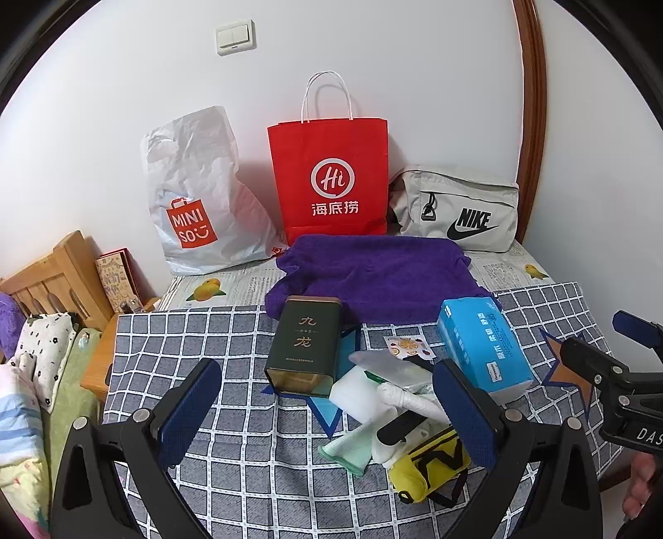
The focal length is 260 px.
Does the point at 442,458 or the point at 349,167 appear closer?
the point at 442,458

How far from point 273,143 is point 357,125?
6.33 inches

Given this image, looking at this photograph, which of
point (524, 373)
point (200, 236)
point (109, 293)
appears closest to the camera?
point (524, 373)

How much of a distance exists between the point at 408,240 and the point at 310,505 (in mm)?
496

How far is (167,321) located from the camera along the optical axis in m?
0.381

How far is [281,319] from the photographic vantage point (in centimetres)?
32.4

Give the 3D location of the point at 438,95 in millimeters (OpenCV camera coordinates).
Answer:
(276, -477, 453)

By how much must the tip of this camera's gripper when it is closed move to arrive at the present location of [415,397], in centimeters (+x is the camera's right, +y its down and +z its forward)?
(8.6, 7.2, 9.2)

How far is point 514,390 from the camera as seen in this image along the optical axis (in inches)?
9.01

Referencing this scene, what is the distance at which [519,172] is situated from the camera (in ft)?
1.868

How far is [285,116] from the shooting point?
48.0cm

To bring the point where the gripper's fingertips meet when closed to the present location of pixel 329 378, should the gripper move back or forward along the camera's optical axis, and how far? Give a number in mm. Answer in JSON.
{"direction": "forward", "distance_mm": 134}

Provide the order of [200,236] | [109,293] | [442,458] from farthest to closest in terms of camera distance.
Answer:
[109,293]
[200,236]
[442,458]

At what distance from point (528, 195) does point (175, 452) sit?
3.021 ft

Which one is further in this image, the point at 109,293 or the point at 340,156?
the point at 109,293

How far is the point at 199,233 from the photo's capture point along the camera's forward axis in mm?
422

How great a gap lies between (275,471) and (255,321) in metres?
0.229

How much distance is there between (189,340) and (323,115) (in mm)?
537

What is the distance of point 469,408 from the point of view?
0.073m

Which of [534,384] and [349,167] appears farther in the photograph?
[349,167]

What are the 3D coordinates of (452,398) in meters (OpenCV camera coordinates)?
(0.050, 0.044, 0.087)

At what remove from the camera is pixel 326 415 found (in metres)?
0.279

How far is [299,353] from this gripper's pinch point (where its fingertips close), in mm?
157

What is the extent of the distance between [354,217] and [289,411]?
397 millimetres

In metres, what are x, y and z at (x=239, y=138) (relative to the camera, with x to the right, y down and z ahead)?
(-0.206, -0.352, 0.499)

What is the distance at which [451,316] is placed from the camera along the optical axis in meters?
0.319

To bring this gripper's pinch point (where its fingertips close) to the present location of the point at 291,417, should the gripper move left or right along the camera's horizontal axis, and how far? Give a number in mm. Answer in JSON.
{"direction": "left", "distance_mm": 42}
